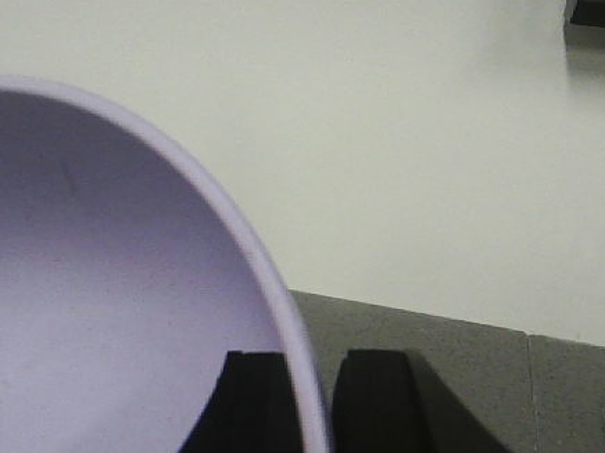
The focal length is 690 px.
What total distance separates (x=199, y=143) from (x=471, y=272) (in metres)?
0.302

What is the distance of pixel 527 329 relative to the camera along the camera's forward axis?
0.690 meters

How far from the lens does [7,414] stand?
16.6 centimetres

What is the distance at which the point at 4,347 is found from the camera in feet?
0.547

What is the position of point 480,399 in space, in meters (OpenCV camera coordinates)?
(0.152, 0.148, 0.590)

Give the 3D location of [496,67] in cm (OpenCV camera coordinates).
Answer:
(17.0, -14.0, 60.3)

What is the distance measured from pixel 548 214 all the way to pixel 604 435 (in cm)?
19.9

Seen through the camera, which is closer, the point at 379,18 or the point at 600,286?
the point at 379,18

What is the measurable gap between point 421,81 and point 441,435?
0.568 metres

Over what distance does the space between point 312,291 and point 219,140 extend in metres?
0.187

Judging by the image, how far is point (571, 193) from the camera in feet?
2.056

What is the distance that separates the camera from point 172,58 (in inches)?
26.69

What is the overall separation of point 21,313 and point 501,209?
0.548m

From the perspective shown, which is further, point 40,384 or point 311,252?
point 311,252

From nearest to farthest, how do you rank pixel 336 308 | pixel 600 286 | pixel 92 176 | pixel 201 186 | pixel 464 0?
1. pixel 201 186
2. pixel 92 176
3. pixel 464 0
4. pixel 600 286
5. pixel 336 308

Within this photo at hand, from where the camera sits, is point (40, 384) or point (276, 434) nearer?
point (276, 434)

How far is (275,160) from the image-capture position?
2.264 feet

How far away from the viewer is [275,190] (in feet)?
2.307

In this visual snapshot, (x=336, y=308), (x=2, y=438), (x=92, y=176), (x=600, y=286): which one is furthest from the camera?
(x=336, y=308)

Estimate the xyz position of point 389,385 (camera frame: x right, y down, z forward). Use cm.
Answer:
(1.3, 2.4, 10.6)

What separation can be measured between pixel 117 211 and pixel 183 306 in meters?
0.026

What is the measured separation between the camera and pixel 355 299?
72.8cm

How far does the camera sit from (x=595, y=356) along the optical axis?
0.659 metres
